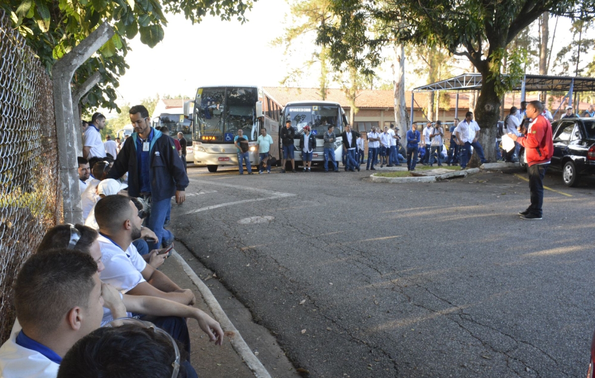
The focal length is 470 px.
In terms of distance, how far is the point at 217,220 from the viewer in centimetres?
877

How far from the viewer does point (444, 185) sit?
1247 centimetres

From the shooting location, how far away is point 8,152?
2.71 m

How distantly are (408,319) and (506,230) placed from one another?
3653 millimetres

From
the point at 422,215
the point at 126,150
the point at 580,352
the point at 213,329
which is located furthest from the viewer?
the point at 422,215

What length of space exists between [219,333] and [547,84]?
858 inches

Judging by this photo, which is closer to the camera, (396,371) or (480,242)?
(396,371)

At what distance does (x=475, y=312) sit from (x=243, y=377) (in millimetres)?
2171

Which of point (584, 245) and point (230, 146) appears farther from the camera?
point (230, 146)

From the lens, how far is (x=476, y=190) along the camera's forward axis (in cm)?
1129

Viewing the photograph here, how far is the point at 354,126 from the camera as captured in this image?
44.3 m

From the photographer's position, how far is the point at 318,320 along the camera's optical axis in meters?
4.24

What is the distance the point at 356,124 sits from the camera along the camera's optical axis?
45.4 metres

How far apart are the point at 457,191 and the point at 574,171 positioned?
112 inches

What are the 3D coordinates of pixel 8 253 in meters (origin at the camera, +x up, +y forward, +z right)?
(-0.36, 2.58, -1.60)

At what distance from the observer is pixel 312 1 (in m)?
28.6

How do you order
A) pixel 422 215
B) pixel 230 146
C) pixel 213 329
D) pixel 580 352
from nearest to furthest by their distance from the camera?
pixel 213 329 → pixel 580 352 → pixel 422 215 → pixel 230 146

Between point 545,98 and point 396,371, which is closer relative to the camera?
point 396,371

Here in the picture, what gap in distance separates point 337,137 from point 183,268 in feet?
47.7

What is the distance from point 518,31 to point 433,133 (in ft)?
22.5

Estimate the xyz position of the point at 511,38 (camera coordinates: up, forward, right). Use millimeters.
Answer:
(4706, 14586, 6691)

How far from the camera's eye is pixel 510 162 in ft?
49.2

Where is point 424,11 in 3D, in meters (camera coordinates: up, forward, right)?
(4.96, 13.01, 3.53)
